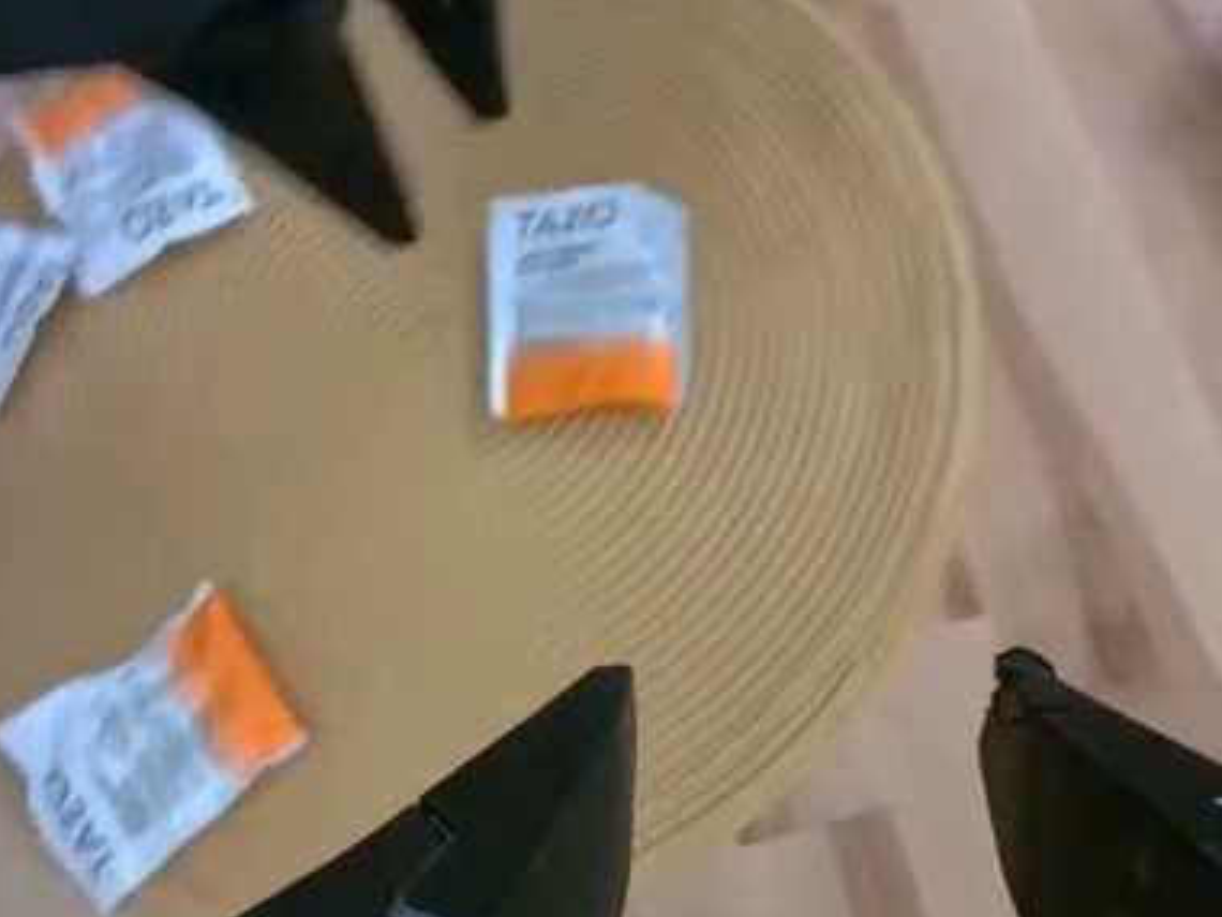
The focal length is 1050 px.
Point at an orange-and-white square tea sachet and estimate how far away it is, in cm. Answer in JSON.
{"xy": [143, 744], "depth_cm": 30.4}
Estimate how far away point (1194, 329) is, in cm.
32.8
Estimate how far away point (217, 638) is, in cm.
31.4
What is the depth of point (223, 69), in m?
0.204
